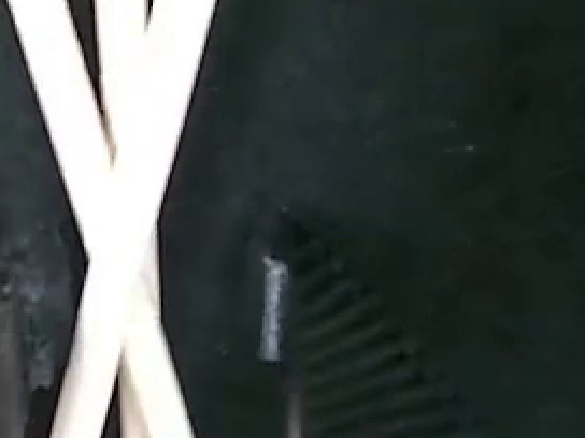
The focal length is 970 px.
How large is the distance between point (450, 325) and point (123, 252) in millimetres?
47

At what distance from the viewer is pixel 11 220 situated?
4.56 inches

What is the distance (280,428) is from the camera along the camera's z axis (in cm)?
13.8

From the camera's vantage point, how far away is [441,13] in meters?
0.121

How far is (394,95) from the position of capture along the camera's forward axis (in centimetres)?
12.3

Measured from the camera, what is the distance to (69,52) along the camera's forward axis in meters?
0.108

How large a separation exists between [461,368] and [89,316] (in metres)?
0.052

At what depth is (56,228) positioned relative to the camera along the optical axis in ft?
0.386

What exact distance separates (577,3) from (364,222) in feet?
0.122

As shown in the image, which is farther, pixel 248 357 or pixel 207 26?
pixel 248 357

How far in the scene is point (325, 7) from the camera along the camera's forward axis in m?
0.116

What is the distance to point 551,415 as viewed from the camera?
5.84 inches

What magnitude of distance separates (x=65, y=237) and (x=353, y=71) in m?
0.041

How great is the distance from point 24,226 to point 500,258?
6.3 cm

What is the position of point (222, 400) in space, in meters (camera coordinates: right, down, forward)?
(-0.009, 0.024, 0.134)

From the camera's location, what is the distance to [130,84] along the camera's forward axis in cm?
11.2

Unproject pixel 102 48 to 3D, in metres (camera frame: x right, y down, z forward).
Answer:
(-0.022, -0.020, 0.110)

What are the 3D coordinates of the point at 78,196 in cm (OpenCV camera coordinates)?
(-2.6, -0.3, 11.5)
